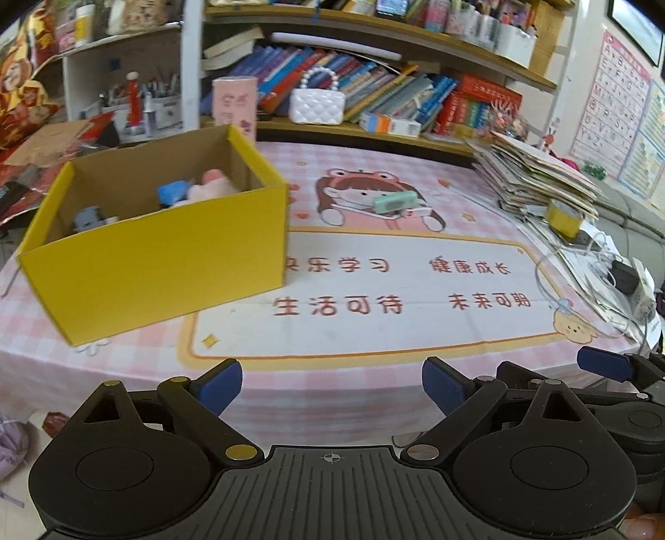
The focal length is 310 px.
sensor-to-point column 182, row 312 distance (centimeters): 27.5
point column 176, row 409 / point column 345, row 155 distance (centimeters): 65.0
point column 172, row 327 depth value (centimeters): 26.6
